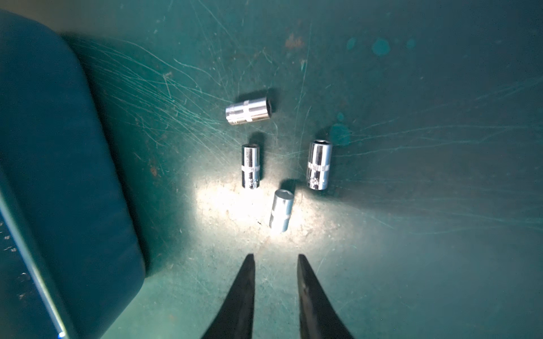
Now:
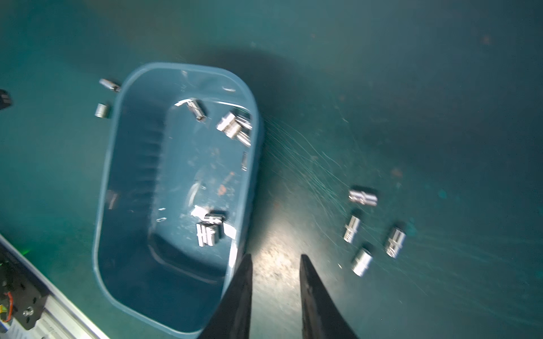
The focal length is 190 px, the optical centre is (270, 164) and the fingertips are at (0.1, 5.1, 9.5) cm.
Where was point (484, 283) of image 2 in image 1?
[481, 177]
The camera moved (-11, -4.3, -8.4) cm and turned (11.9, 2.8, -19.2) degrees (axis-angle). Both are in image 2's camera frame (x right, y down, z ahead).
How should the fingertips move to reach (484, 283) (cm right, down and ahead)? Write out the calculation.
Same point in image 1: (481, 177)
Lens distortion: small
With the camera's turn undone = (481, 177) rotated by (-11.9, -2.8, 19.2) degrees = (453, 286)
Parallax in x = 453 - 484 = -31 px
Pixels from centre = 453 - 270 = 183 px
Depth = (focal length · move right - pixels from centre · move ahead) / parallax = (190 · (-11) - 183 · (-8.4)) / (-31) = (-2090 - (-1537.2)) / (-31) = -552.8 / (-31) = 17.8 cm
Right of the camera ≈ 20.1 cm
Down from the camera ≈ 10.5 cm
Offset = (right, down, depth) - fingertips = (20.1, 10.5, 17.8) - (0.1, 5.1, 9.5) = (20.0, 5.4, 8.3) cm
Between the fingers? no
